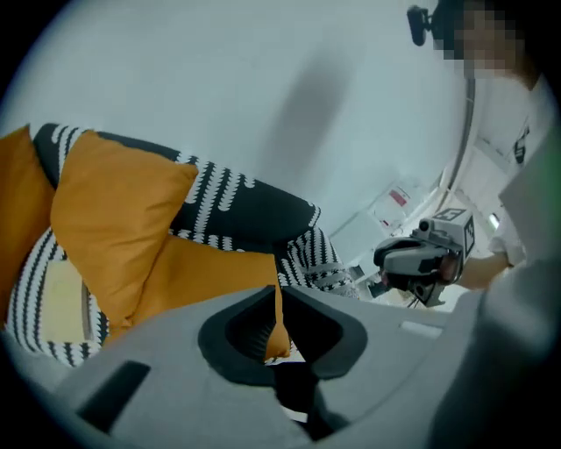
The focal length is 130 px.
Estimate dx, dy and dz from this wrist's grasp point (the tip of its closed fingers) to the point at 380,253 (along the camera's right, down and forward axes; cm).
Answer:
(12.5, -1.2, 4.0)

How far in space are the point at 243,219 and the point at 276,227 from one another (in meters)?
0.197

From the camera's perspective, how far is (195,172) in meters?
0.225

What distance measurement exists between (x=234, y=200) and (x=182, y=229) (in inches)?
10.35

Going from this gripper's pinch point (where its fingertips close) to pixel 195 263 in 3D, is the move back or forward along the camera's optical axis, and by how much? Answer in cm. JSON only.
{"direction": "forward", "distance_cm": 21.7}

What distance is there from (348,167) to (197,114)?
0.746 m

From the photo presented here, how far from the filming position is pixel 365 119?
48.1cm

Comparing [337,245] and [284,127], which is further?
[337,245]

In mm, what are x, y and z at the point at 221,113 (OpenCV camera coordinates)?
(-195, -355, 340)

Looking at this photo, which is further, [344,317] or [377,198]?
[377,198]

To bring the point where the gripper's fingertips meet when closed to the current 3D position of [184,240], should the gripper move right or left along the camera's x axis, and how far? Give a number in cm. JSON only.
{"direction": "left", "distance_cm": 31.1}

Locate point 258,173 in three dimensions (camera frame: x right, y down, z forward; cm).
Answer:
(-9.9, -21.1, 54.9)

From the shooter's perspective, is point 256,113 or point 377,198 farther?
point 377,198

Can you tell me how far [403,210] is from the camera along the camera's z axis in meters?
0.800

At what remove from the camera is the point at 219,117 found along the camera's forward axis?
13.61 inches

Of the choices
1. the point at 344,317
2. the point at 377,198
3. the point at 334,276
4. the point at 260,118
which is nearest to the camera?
the point at 344,317

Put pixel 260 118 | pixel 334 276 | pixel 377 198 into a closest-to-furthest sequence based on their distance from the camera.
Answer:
pixel 260 118, pixel 334 276, pixel 377 198

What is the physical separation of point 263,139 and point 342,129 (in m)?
0.367

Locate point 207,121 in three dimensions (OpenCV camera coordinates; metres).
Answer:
(-0.243, -0.332, 0.341)

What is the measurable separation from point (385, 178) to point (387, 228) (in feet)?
1.294

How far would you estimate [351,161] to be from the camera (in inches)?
25.69

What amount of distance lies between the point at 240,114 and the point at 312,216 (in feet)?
2.088

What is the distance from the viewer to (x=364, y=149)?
61.3cm

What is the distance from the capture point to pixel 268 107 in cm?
37.1

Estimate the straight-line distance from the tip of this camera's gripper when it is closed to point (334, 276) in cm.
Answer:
65.3

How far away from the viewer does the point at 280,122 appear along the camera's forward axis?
42.1 cm

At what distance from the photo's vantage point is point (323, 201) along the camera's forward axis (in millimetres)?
821
